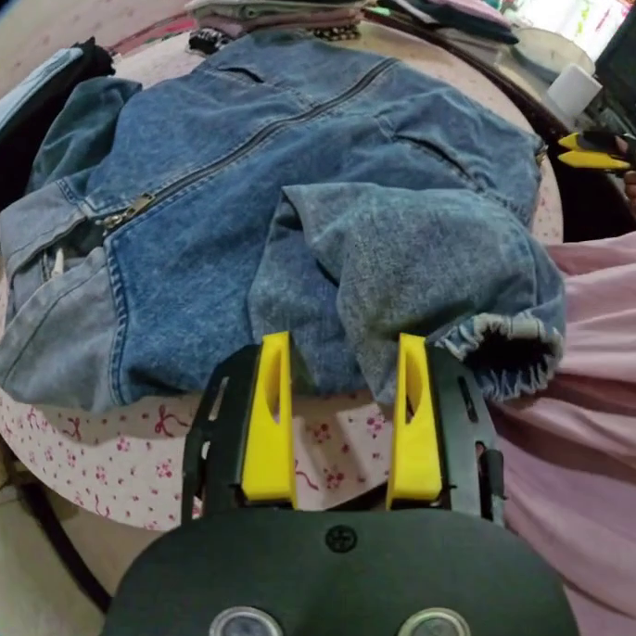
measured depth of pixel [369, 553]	0.039 meters
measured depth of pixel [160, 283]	0.216 meters
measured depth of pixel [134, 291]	0.213 meters
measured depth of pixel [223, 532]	0.044 meters
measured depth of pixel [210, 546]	0.041 meters
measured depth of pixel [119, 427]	0.204 meters
